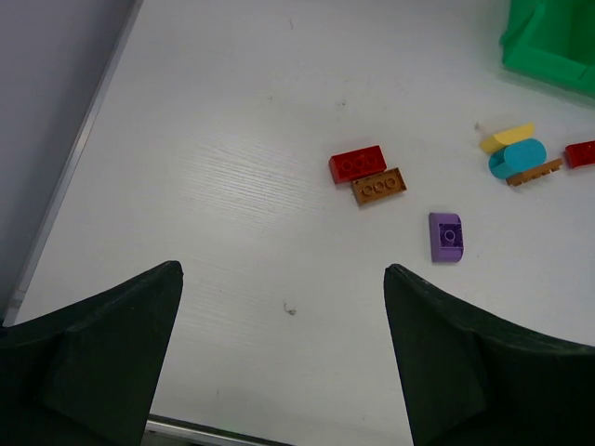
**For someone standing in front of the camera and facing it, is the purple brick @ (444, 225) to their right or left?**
Left.

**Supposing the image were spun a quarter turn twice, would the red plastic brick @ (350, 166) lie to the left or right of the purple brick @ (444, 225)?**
Right.

